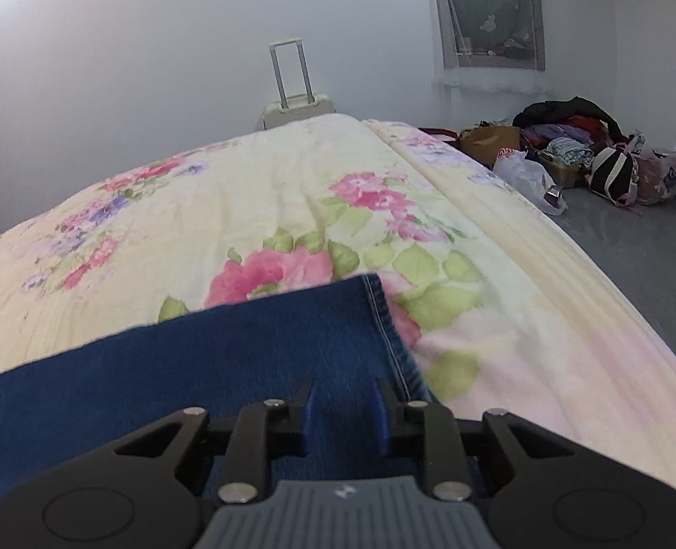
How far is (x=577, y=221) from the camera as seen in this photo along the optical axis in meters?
1.438

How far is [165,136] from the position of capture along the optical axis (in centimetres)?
175.3

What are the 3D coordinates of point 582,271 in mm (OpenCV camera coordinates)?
(248, -7, 311)

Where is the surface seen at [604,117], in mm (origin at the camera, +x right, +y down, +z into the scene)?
(1624, -1005, 1657)

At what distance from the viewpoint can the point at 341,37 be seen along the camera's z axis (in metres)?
1.651

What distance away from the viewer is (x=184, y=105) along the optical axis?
5.547 feet

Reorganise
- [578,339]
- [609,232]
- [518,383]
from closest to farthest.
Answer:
[518,383]
[578,339]
[609,232]

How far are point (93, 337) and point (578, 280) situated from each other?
475 mm

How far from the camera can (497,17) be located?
5.584 ft

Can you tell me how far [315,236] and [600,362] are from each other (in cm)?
27.3

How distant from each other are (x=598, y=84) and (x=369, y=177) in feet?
9.064

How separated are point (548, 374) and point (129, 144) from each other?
2160 millimetres

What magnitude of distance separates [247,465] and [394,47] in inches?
84.81

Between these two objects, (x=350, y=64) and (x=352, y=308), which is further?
(x=350, y=64)

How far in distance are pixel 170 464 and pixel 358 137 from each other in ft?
2.138

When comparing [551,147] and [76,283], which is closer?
[76,283]

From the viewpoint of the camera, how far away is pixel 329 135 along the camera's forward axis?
26.82 inches

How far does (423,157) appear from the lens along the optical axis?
1.992 ft

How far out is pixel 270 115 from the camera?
1.696 meters

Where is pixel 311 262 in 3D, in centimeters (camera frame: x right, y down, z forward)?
(-2.4, -1.1, 32.3)

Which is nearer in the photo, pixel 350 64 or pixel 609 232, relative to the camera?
pixel 609 232

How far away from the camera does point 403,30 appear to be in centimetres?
169.6

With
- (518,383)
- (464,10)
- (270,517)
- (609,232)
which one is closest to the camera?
(270,517)
